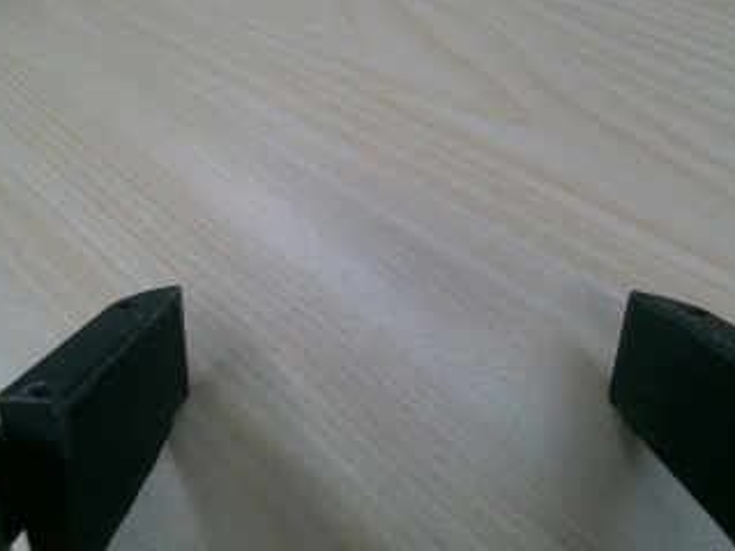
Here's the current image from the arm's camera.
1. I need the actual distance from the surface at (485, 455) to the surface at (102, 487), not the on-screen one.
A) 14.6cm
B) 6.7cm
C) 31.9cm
B
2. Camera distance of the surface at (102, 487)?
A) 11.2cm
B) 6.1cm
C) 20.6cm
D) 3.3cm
B
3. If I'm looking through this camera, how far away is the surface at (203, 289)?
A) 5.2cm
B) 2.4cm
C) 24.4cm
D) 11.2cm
D
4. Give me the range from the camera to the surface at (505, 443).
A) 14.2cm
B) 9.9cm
B
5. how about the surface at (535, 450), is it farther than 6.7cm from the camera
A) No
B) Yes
B
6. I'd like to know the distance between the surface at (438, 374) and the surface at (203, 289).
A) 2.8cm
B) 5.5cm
B
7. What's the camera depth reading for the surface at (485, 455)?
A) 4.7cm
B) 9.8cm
B
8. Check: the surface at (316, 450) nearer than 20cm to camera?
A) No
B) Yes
B
